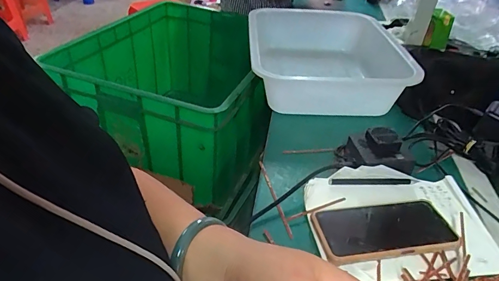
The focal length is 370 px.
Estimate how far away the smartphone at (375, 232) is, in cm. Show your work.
Edges: (318, 239), (447, 223)
Real size parallel to the image plane ≈ 15.3 cm
Apparent size = √((447 - 318)² + (239 - 223)²) = 130 px
Distance = focal length × real size / apparent size = 370 × 15.3 / 130 = 43.5 cm
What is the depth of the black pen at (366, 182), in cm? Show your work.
Edges: (330, 181), (411, 181)
Real size parallel to the image plane ≈ 11.2 cm
Apparent size = 411 - 330 = 81 px
Distance = focal length × real size / apparent size = 370 × 11.2 / 81 = 51.2 cm
